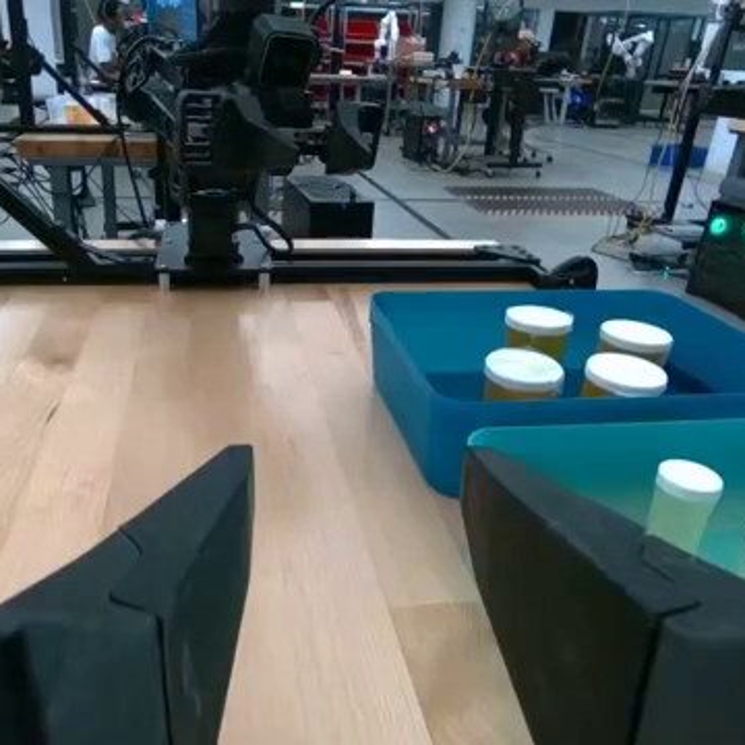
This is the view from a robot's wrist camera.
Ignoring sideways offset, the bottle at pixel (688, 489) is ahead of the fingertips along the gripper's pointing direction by 162 mm.
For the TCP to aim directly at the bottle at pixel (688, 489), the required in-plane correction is 166 mm to the right and 97 mm down.
